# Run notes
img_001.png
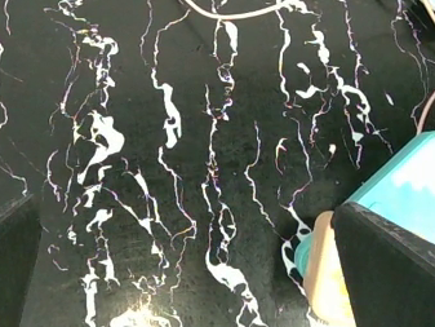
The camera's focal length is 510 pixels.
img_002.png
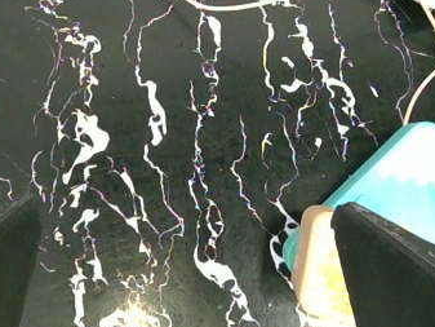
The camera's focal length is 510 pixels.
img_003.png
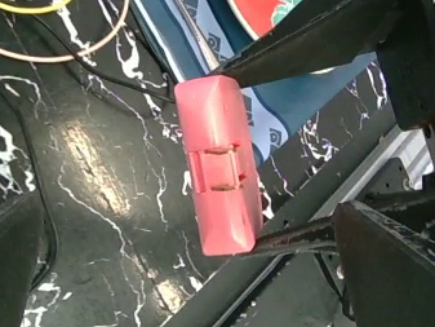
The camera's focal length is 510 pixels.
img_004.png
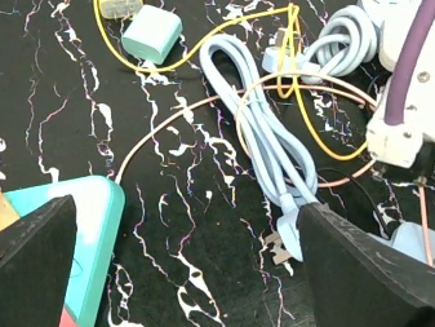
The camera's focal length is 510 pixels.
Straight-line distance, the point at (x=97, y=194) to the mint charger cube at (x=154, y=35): 6.5 inches.
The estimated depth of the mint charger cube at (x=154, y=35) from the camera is 17.7 inches.
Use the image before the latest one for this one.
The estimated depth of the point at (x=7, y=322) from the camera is 4.7 inches.
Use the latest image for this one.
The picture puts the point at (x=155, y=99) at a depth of 17.9 inches.
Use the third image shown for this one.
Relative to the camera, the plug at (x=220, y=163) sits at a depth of 6.8 inches.
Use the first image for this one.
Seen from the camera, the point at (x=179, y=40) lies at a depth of 16.0 inches.
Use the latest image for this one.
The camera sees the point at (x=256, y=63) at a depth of 18.3 inches.
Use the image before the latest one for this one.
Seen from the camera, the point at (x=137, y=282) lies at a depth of 14.5 inches.
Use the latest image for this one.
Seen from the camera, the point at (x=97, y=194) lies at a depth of 14.4 inches.
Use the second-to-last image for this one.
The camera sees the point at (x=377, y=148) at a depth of 24.2 inches.
